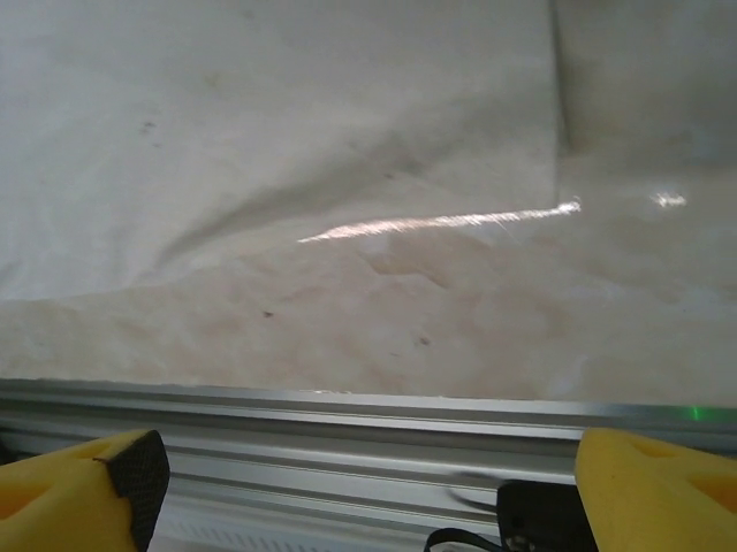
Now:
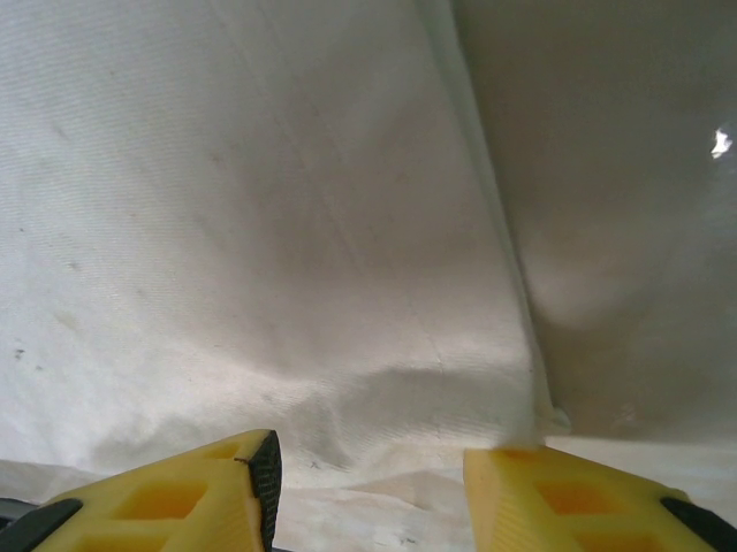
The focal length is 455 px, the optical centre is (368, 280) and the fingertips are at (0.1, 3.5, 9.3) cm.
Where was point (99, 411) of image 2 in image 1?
[191, 195]
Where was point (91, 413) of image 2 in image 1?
[182, 200]
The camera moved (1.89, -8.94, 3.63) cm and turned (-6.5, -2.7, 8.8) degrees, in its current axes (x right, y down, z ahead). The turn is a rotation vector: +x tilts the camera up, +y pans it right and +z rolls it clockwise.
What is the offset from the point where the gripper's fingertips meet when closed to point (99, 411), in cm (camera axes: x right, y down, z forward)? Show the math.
Same point in image 1: (191, 195)
Lens distortion: small
Corrected for the turn = (191, 195) rotated by (6.5, 2.7, -8.8) degrees = (196, 169)
Disparity in y = 169 - 411 = -242 px
Pixels from centre = 169 - 280 = -111 px
Depth = (focal length * move down - pixels from centre * move ahead) / disparity = (455 * (-8.94) - (-111) * 3.63) / (-242) = (-4067.7 - (-402.93)) / (-242) = -3664.77 / (-242) = 15.1 cm
Right of the camera = (x - centre x) * depth / focal length = (99 - 368) * 15.1 / 455 = -8.9 cm
Down from the camera = (y - centre y) * depth / focal length = (411 - 280) * 15.1 / 455 = 4.3 cm
Offset = (right, down, depth) - fingertips = (-8.9, 4.3, 15.1) - (0.1, 3.5, 9.3) = (-9.0, 0.8, 5.8) cm
Between the fingers? no
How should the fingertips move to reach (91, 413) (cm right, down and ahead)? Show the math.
Same point in image 1: (182, 200)
Lens distortion: small
Corrected for the turn = (182, 200) rotated by (6.5, 2.7, -8.8) degrees = (189, 176)
Disparity in y = 176 - 413 = -237 px
Pixels from centre = 176 - 280 = -104 px
Depth = (focal length * move down - pixels from centre * move ahead) / disparity = (455 * (-8.94) - (-104) * 3.63) / (-237) = (-4067.7 - (-377.52)) / (-237) = -3690.18 / (-237) = 15.6 cm
Right of the camera = (x - centre x) * depth / focal length = (91 - 368) * 15.6 / 455 = -9.5 cm
Down from the camera = (y - centre y) * depth / focal length = (413 - 280) * 15.6 / 455 = 4.6 cm
Offset = (right, down, depth) - fingertips = (-9.5, 4.6, 15.6) - (0.1, 3.5, 9.3) = (-9.6, 1.1, 6.3) cm
Between the fingers? no
